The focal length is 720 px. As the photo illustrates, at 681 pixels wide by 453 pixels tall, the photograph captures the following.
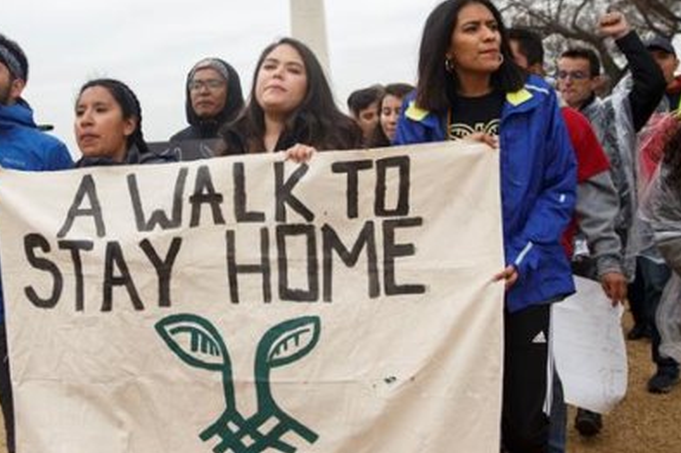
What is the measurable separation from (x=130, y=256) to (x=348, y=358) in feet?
2.71

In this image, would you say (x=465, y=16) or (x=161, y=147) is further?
(x=161, y=147)

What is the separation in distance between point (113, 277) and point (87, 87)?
2.92 ft

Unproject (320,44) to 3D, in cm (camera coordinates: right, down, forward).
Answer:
(-41, -372, 1453)

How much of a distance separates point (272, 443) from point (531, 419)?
89cm

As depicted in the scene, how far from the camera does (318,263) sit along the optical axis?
96.0 inches

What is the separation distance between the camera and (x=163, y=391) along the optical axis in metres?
2.41

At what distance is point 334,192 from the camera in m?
2.45

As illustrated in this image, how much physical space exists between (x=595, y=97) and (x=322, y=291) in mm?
2398

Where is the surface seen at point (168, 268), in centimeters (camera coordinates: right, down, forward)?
(-60, 15, 247)

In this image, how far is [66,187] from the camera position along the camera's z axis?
256cm

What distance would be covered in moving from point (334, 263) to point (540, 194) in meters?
0.78

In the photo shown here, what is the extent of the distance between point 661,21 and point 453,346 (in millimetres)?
25456

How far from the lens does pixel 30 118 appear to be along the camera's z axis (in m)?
2.92

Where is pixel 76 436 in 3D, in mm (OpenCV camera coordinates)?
(-893, 708, 2423)

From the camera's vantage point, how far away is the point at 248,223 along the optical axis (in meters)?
2.46

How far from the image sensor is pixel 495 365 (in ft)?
7.63

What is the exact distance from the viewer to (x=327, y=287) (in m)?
2.42

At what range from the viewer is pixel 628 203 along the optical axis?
388cm

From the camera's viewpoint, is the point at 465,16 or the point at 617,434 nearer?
the point at 465,16
